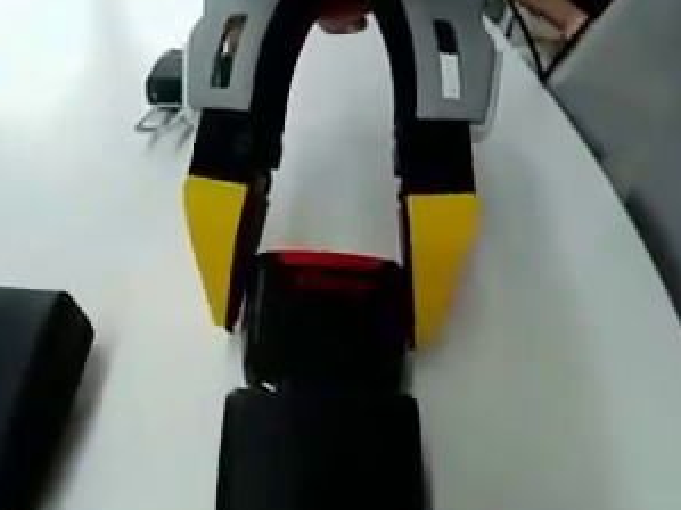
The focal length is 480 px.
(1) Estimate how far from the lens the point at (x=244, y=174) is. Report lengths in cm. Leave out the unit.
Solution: 14.5
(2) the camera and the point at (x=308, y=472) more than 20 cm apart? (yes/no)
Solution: no
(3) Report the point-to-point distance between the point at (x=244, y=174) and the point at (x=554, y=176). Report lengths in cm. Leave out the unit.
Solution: 18.4
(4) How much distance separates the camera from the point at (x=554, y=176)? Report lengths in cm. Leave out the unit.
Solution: 25.2
